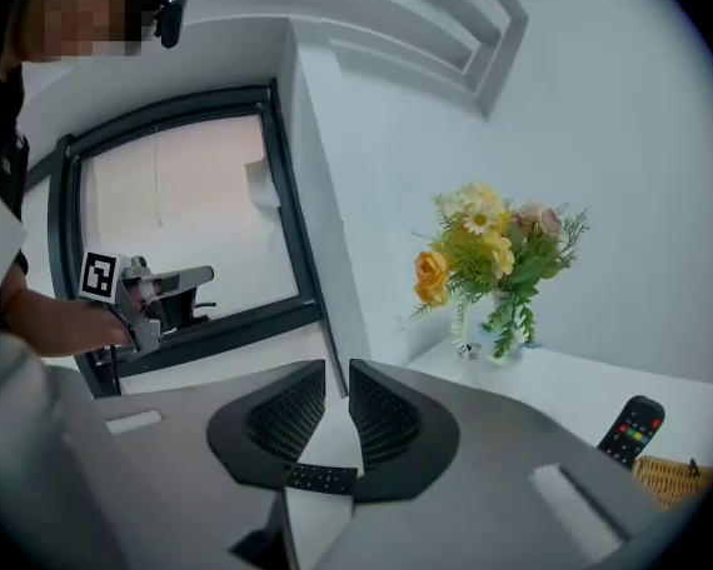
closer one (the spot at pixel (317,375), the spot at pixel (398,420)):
the spot at pixel (398,420)
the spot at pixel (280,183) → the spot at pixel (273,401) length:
64.1 cm
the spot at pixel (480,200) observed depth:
17.7 cm
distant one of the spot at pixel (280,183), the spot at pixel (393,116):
the spot at pixel (280,183)
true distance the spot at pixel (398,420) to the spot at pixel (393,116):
66.9 cm
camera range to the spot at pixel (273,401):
6.4 cm
